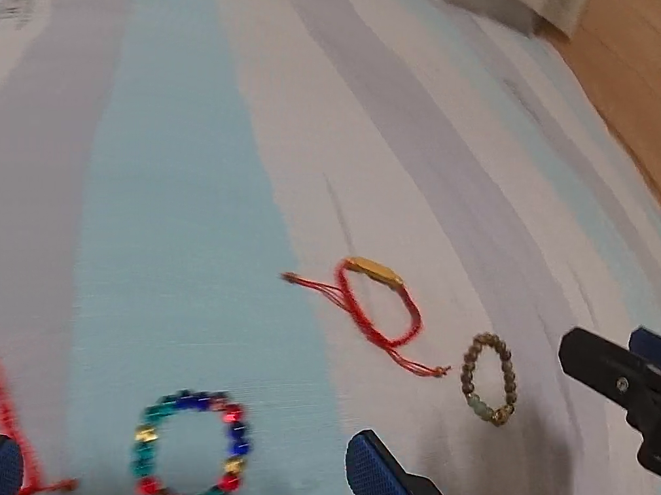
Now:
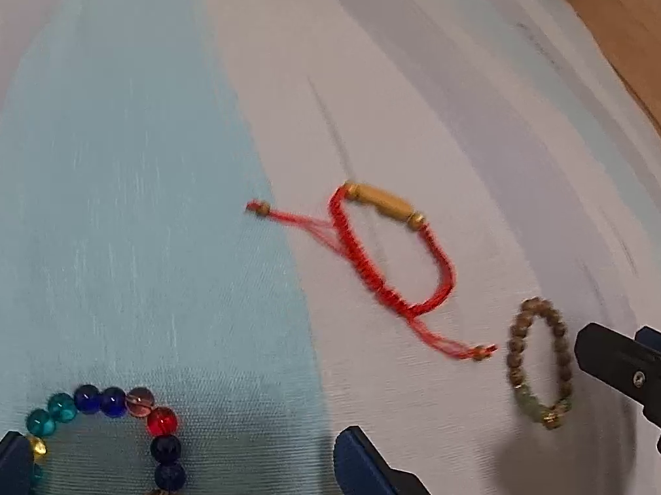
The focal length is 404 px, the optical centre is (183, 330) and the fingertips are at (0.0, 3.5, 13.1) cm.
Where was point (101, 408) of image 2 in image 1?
[192, 405]
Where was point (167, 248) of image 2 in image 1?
[228, 301]
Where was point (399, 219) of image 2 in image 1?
[384, 282]
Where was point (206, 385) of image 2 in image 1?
[260, 390]
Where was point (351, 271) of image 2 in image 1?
[350, 318]
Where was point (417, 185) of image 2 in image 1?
[399, 254]
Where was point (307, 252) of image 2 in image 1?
[320, 306]
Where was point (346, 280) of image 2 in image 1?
[346, 324]
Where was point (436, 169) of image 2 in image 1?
[415, 239]
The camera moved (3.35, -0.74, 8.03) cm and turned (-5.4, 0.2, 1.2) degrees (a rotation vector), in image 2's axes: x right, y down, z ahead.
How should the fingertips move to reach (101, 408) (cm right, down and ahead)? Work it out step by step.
In image 1: (192, 405)
Lens distortion: small
Without the rotation = (192, 405) rotated by (5.4, -0.2, -1.2) degrees = (192, 366)
Parallax in x = 192 − 101 = 91 px
Pixels from centre = 192 − 183 = 9 px
Depth = (focal length × move right − pixels from centre × move ahead) ÷ parallax = (404 × 3.35 − 9 × 8.03) ÷ 91 = (1353.4 − 72.27) ÷ 91 = 1281.13 ÷ 91 = 14.1 cm
Right of the camera ≈ -3.0 cm
Down from the camera ≈ 2.8 cm
From the fingertips = (right, down, depth) − fingertips = (-3.0, 2.8, 14.1) − (0.0, 3.5, 13.1) = (-3.0, -0.7, 1.0) cm
Between the fingers? maybe
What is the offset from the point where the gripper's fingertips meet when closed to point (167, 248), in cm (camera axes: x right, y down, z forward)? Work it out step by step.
In image 1: (228, 301)
Lens distortion: small
Without the rotation = (228, 301) rotated by (5.4, -0.2, -1.2) degrees = (226, 261)
Parallax in x = 226 − 167 = 59 px
Pixels from centre = 226 − 183 = 43 px
Depth = (focal length × move right − pixels from centre × move ahead) ÷ parallax = (404 × 3.35 − 43 × 8.03) ÷ 59 = (1353.4 − 345.29) ÷ 59 = 1008.11 ÷ 59 = 17.1 cm
Right of the camera = (x − centre x) × depth ÷ focal length = (167 − 183) × 17.1 ÷ 404 = -0.7 cm
Down from the camera = (y − centre y) × depth ÷ focal length = (248 − 330) × 17.1 ÷ 404 = -3.5 cm
From the fingertips = (right, down, depth) − fingertips = (-0.7, -3.5, 17.1) − (0.0, 3.5, 13.1) = (-0.7, -7.0, 4.0) cm
Between the fingers? no
